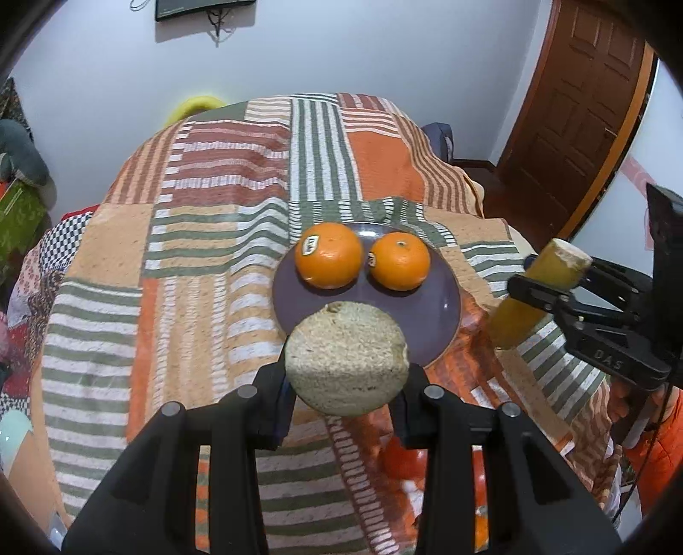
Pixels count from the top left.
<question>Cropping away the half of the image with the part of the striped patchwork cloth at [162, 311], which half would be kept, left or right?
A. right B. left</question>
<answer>A.</answer>
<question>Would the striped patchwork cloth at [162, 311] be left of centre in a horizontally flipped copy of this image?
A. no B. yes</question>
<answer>A.</answer>
